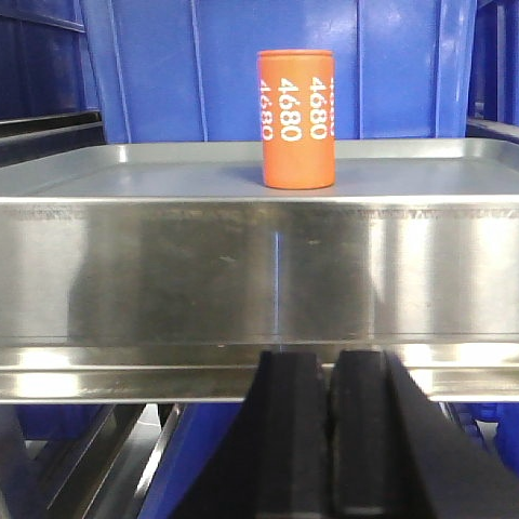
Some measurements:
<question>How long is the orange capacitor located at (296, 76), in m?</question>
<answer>0.080m</answer>
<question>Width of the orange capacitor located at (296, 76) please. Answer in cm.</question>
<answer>4.4cm</answer>
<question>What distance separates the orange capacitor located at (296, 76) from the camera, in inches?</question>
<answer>11.9in</answer>
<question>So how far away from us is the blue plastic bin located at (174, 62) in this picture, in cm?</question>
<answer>45.0cm</answer>
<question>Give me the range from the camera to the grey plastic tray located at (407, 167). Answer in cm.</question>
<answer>42.4cm</answer>
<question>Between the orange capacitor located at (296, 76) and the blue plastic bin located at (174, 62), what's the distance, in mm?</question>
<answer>193mm</answer>
